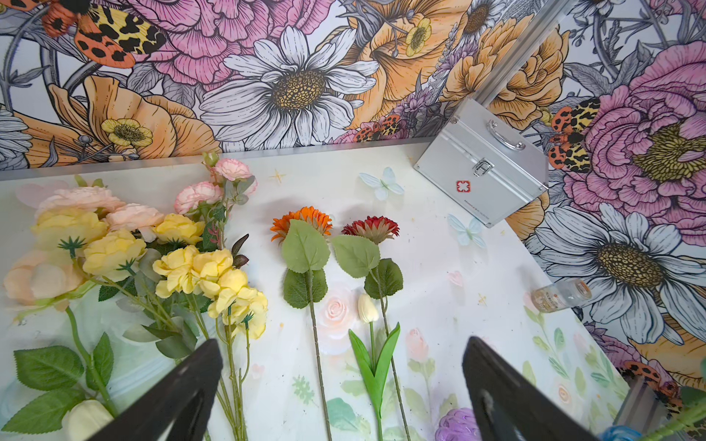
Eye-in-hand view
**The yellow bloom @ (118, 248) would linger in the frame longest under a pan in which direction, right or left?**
Left.

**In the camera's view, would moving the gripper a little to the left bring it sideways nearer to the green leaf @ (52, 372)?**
Yes.

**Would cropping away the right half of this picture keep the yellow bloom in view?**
Yes.

